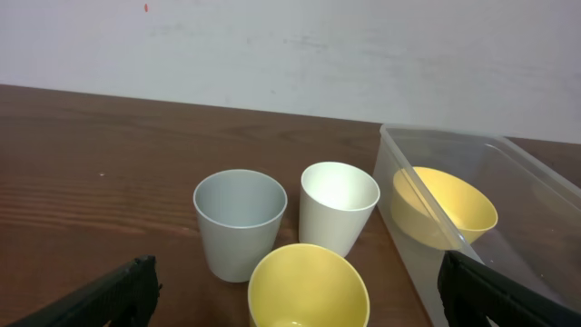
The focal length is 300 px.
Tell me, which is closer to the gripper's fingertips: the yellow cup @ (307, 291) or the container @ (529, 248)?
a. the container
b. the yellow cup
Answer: b.
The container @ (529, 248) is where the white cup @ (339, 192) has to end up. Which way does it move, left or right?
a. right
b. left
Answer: a.
